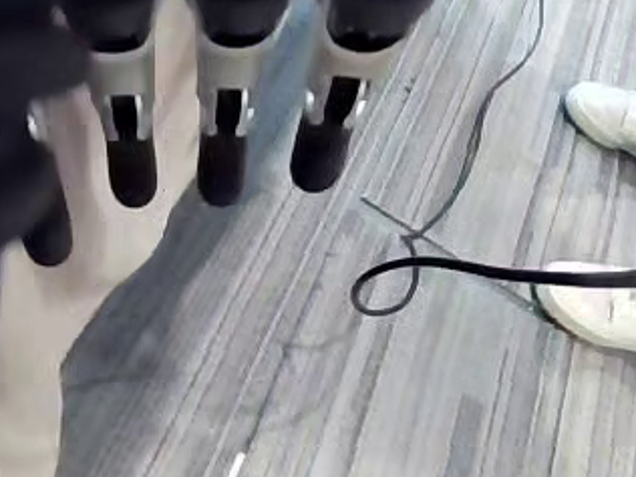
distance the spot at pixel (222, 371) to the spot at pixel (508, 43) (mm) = 695
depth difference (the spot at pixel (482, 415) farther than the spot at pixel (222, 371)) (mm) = 102
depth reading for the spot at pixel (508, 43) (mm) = 1024
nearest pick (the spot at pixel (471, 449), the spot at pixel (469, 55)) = spot at pixel (471, 449)
